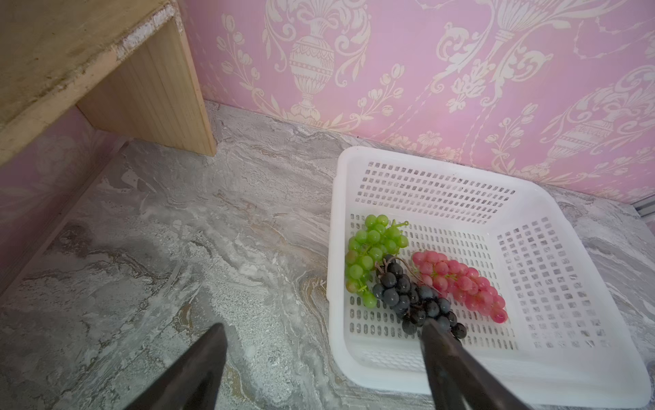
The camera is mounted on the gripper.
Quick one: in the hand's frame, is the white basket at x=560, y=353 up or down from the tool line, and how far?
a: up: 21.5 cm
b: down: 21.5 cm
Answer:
b
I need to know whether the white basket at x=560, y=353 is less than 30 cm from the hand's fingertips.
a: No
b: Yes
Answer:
a
